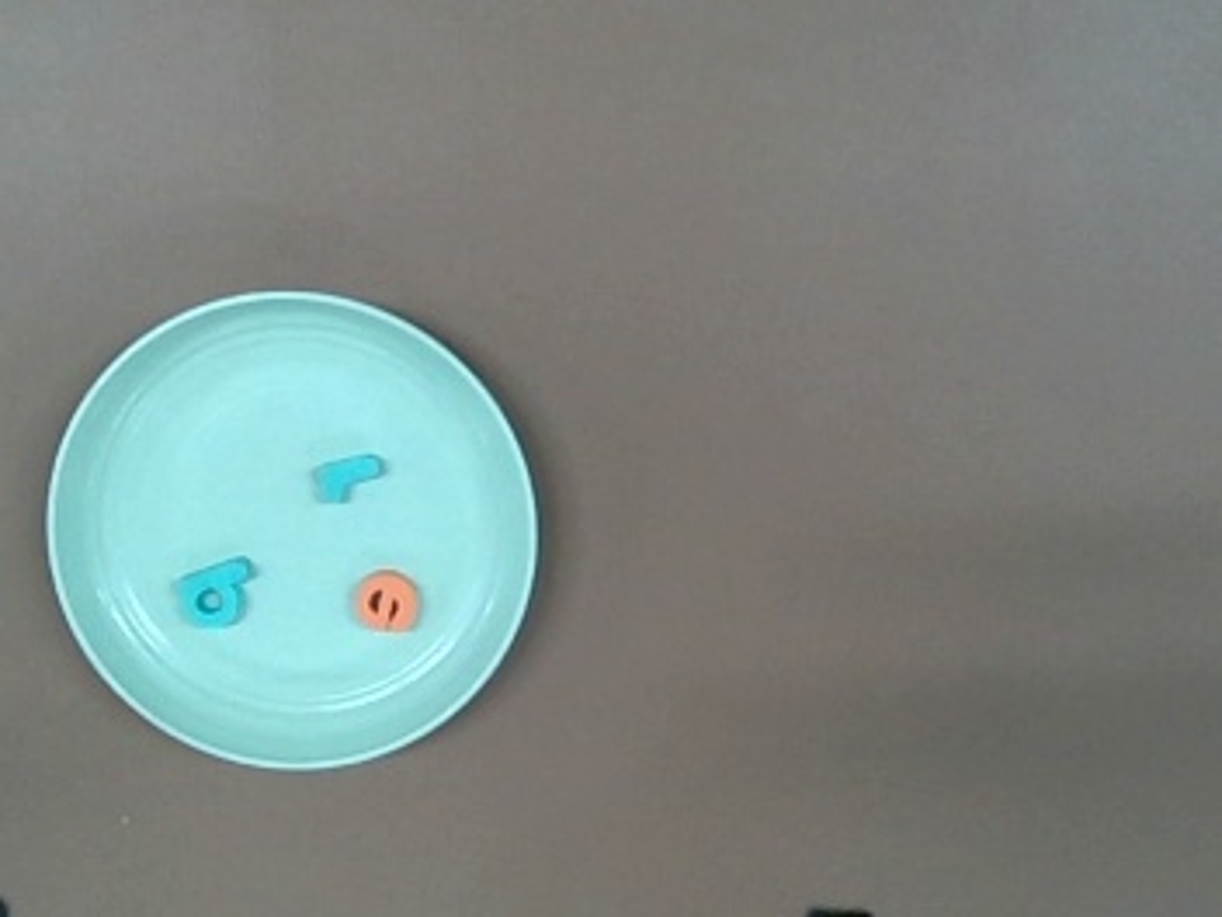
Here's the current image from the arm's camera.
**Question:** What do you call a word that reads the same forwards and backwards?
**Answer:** A palindrome

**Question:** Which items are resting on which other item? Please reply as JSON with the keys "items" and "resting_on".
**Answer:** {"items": ["two blue pieces", "one orange piece"], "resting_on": "round plate"}

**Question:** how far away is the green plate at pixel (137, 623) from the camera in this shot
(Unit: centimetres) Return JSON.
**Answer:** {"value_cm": 56.8}

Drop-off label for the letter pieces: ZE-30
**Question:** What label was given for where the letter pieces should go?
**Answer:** ZE-30

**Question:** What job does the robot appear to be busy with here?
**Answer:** It seems to be picking up small letter-shaped pieces or placing them on a dish.

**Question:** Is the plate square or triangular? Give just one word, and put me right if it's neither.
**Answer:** Round

